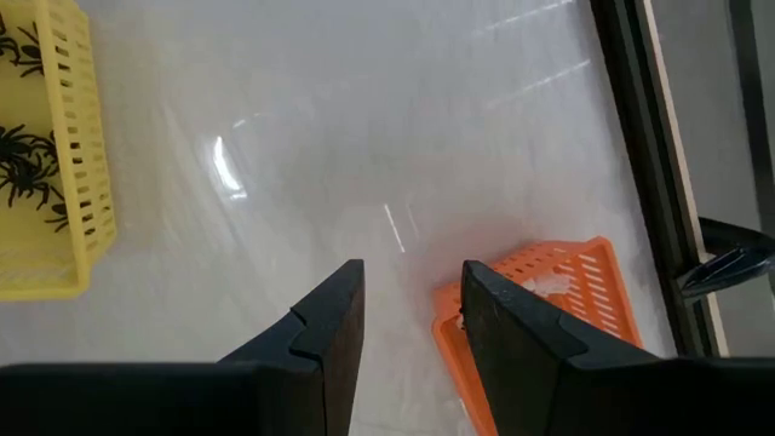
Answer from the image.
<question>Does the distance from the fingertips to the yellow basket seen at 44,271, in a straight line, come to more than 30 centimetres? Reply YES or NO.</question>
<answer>NO.</answer>
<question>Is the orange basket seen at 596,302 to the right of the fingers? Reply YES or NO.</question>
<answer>YES.</answer>
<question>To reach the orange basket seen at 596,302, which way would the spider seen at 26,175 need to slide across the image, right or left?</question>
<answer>right</answer>
